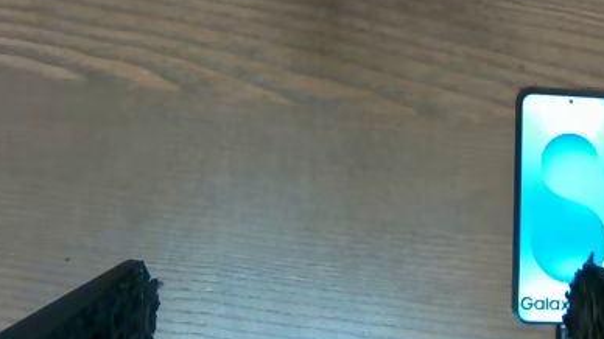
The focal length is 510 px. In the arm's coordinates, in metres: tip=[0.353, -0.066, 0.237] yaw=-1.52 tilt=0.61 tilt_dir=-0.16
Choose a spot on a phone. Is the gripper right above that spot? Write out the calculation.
Phone: pixel (568, 132)
Going straight down, the gripper lands at: (311, 212)
Error right in the image ≈ 0.177 m
Error up in the image ≈ 0.055 m
Image right, in the arm's axes = (cos(yaw), sin(yaw)) = (cos(-1.52), sin(-1.52)) = (0.051, -0.999)
Image up, in the arm's axes = (-sin(yaw), cos(yaw)) = (0.999, 0.051)
Move = error right · image right + error up · image up = 0.177 · (0.051, -0.999) + 0.055 · (0.999, 0.051) = (0.064, -0.174) m
Target = tip + move = (0.353, -0.066) + (0.064, -0.174) = (0.417, -0.240) m
Length of the move = √(0.064² + (-0.174)²) = 0.185 m
Lined up (within 0.02 m)? 0.185 ≥ 0.02, so no
